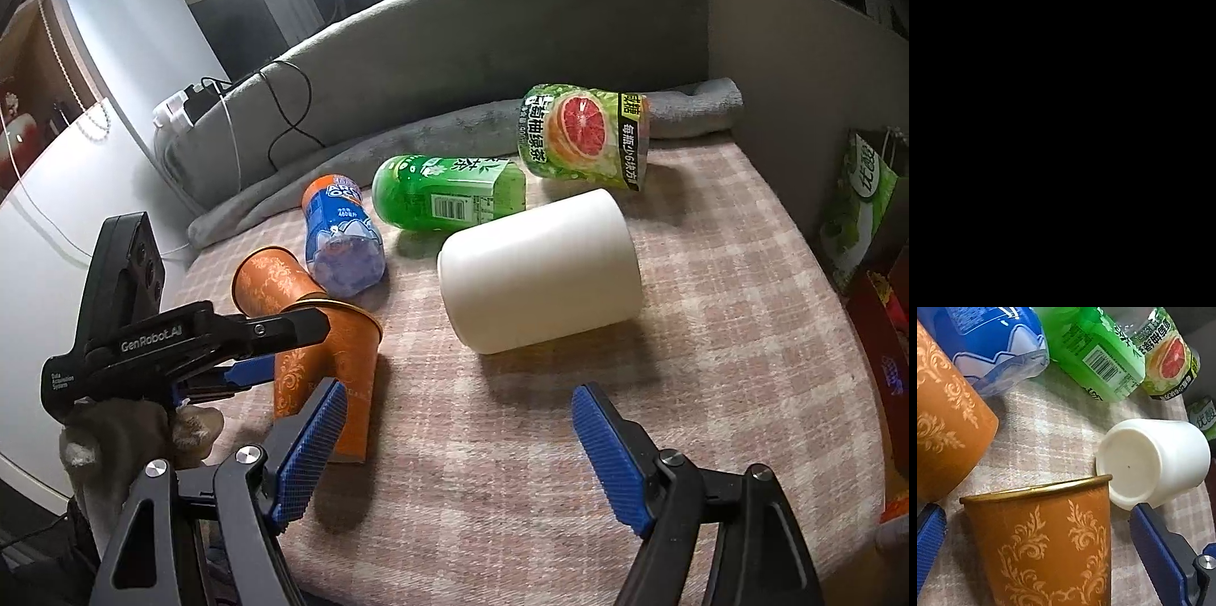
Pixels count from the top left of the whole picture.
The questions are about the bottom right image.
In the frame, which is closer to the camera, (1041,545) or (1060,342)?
(1041,545)

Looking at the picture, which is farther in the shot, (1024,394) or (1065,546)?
(1024,394)

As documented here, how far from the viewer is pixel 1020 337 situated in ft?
0.383

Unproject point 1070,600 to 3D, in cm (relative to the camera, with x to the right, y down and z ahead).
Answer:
(0.3, 5.6, 9.7)

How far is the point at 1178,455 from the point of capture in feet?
0.614

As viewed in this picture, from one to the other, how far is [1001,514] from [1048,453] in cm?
10.0

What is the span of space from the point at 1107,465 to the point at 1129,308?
8.15 inches

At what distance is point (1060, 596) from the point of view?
96 millimetres

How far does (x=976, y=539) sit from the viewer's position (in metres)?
0.110

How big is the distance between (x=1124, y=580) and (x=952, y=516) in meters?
0.149

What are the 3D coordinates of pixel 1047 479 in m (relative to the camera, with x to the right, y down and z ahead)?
(-0.012, 0.016, 0.185)

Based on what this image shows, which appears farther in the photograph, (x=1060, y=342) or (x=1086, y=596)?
(x=1060, y=342)

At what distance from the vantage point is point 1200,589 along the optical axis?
0.234 ft

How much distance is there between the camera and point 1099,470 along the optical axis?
21.5 centimetres

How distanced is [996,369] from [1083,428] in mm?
119

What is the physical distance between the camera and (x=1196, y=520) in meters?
0.334

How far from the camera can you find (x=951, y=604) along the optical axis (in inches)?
4.55
